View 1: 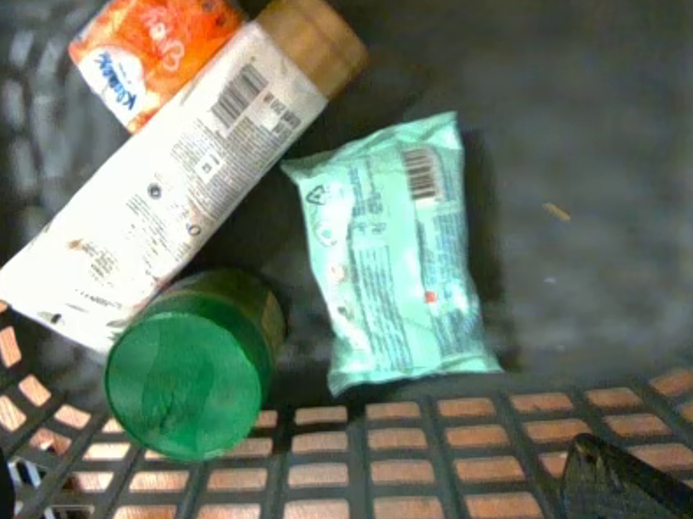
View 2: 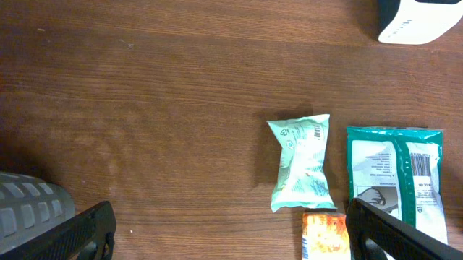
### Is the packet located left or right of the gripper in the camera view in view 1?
left

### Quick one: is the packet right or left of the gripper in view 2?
right

